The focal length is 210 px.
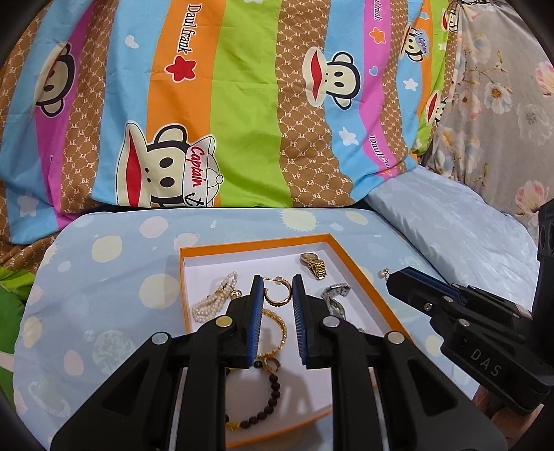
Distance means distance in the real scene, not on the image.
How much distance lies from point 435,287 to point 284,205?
34.2 cm

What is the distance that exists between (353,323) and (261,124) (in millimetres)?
390

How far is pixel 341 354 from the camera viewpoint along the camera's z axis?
2.36 inches

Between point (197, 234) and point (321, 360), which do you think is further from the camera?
point (197, 234)

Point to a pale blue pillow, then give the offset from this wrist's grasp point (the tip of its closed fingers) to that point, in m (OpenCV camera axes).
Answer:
(449, 215), offset (0.488, -0.062, 0.324)

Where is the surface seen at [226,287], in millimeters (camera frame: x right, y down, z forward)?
(-53, 65, 214)

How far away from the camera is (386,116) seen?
597 mm

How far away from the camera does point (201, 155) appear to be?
0.376 m

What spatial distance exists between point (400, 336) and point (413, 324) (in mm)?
227

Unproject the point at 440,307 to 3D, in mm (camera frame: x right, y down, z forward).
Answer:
(93, 46, 88)

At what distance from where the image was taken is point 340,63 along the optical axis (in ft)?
1.503

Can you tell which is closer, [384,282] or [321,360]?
[321,360]

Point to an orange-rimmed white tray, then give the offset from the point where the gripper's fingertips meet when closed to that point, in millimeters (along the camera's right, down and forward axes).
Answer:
[347, 261], offset (94, 13, 139)

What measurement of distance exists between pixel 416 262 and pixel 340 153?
1.013 ft

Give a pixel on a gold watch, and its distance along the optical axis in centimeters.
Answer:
(313, 265), 27.2 centimeters

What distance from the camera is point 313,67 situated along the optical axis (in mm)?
440

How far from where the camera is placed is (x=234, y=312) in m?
0.088

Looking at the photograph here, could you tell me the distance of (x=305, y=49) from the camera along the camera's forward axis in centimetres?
41.2

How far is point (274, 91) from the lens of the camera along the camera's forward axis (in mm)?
408

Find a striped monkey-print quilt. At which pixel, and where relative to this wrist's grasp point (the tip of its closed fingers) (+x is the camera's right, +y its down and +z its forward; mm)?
(242,104), offset (-71, -283, 256)

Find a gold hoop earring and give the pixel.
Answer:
(275, 295)

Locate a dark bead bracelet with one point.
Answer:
[263, 402]

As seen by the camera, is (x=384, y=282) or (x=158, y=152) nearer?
(x=384, y=282)
